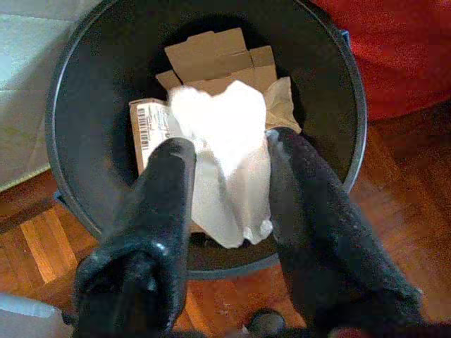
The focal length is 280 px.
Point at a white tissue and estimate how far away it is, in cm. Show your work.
Location: (223, 123)
Opposite edges: (216, 96), (227, 247)
Span in the image = sqrt((227 - 216)^2 + (247 - 96)^2) = 151 px
Real span: about 5.9 cm
Depth = focal length * real span / span in the image = 280 * 5.9 / 151 = 10.9 cm
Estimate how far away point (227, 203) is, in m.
0.100
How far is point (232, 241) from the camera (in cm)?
10.7
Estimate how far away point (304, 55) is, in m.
0.295
